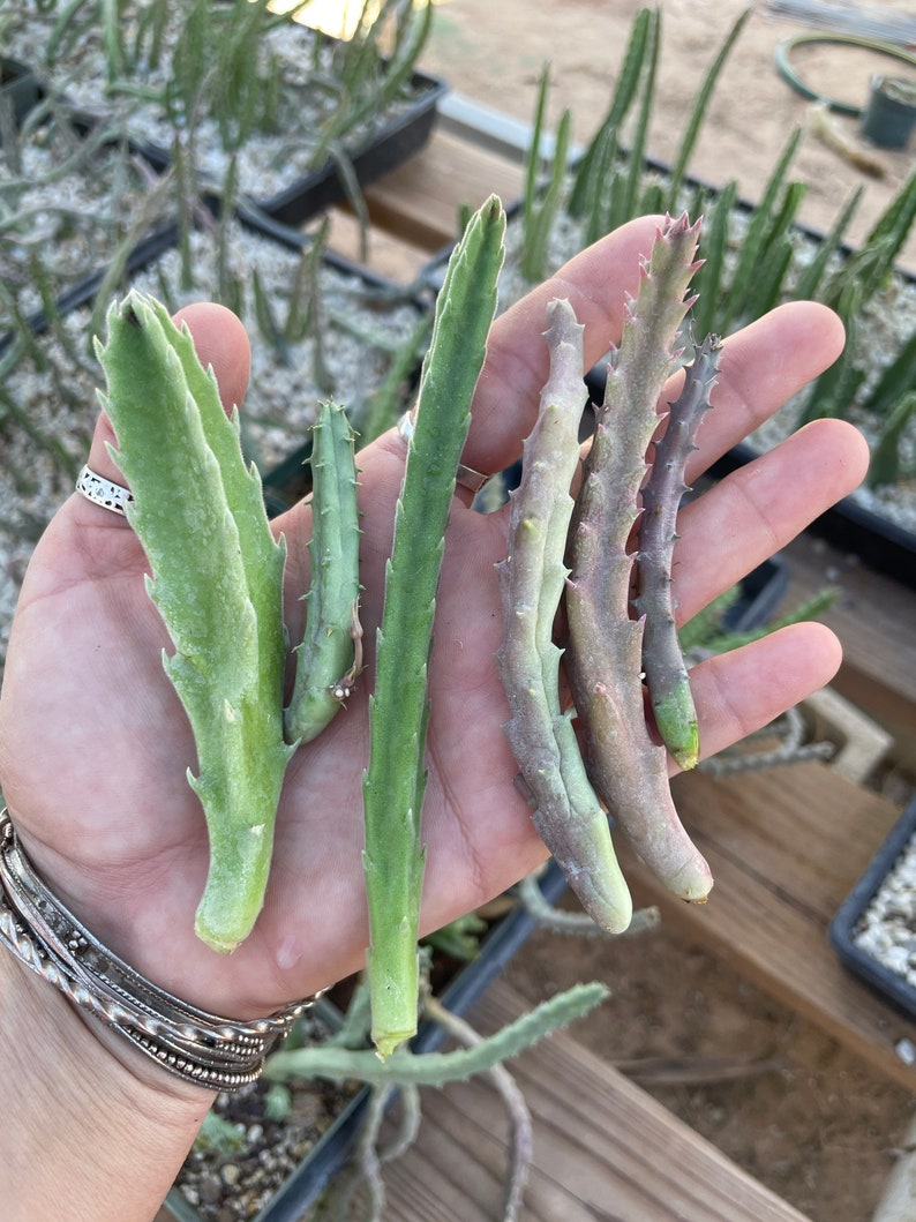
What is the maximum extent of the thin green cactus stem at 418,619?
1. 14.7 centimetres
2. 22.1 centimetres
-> 1.
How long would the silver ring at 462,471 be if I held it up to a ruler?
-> 2.0 centimetres
